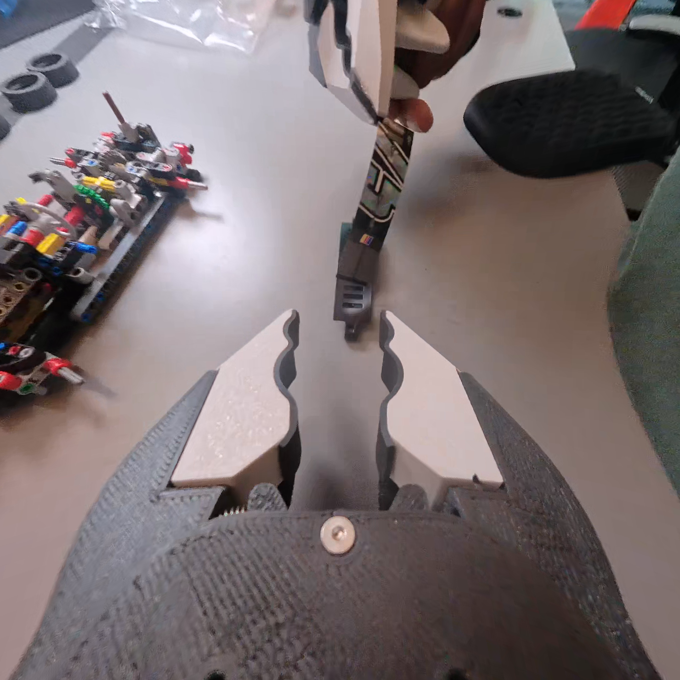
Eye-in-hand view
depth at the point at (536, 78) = 28.5 centimeters.
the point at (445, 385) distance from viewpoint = 8.9 centimeters.
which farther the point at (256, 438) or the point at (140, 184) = The point at (140, 184).
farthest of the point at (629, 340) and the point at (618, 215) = The point at (618, 215).
